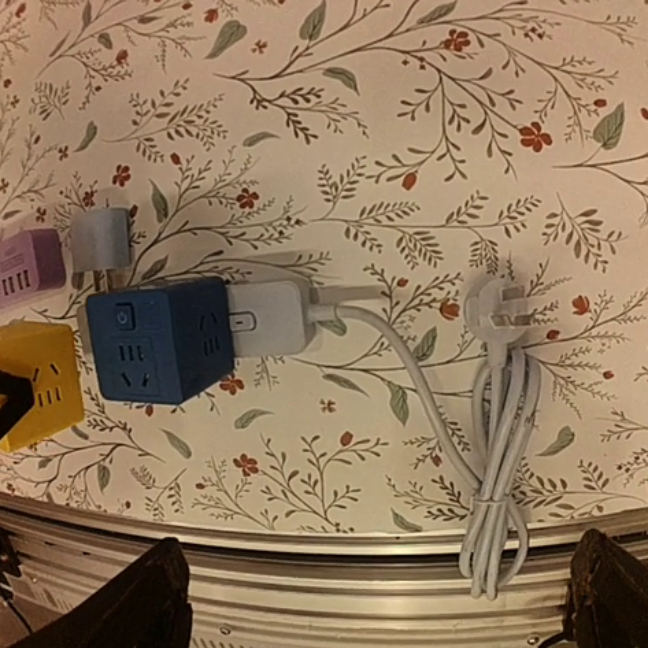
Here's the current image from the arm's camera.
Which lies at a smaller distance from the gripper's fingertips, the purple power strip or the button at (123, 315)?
the button
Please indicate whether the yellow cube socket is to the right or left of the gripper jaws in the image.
left
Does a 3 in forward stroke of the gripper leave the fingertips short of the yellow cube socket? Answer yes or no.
yes
